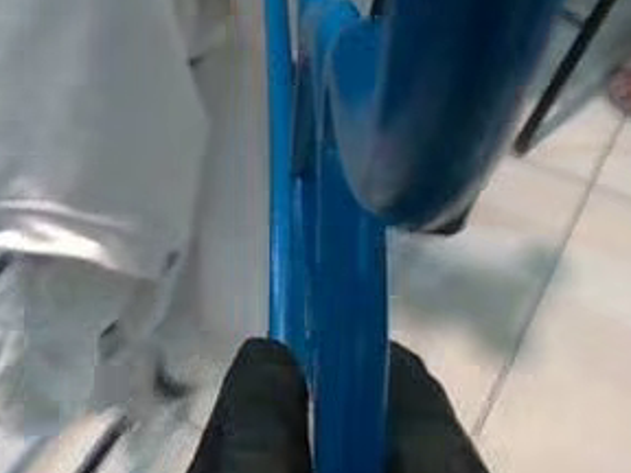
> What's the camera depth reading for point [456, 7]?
Approx. 3.1 inches.
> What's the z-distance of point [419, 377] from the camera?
Approx. 3.2 inches.
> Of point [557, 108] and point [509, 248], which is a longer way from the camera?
Point [557, 108].
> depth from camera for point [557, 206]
Approx. 43.7 inches.
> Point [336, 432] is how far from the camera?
Approx. 2.7 inches.
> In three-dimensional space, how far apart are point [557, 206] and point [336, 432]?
Approx. 42.6 inches.
